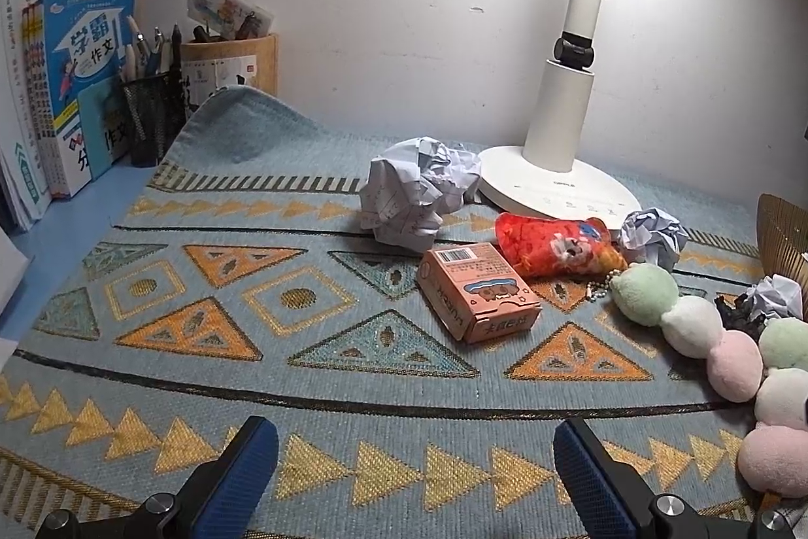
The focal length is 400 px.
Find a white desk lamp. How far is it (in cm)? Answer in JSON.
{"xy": [538, 178], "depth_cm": 31.7}
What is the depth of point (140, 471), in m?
0.123
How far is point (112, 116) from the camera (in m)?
0.302
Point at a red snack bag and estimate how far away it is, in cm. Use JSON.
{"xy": [538, 246], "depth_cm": 22.7}
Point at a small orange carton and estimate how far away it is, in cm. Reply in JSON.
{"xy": [476, 293], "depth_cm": 18.9}
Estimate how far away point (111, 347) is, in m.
0.164
